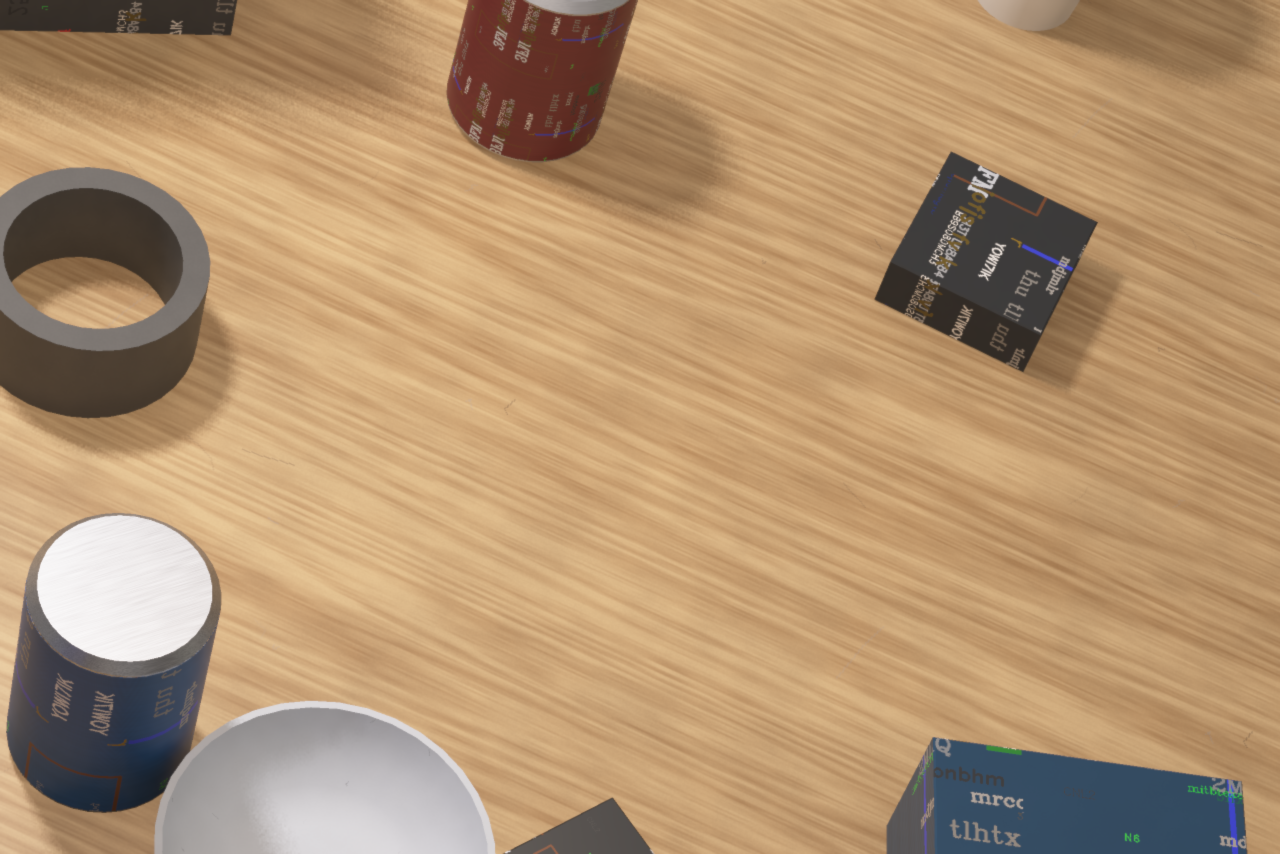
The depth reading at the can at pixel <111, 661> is 1.37 m.
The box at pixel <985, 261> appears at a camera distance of 1.69 m.
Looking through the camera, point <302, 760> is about 1.48 m away.
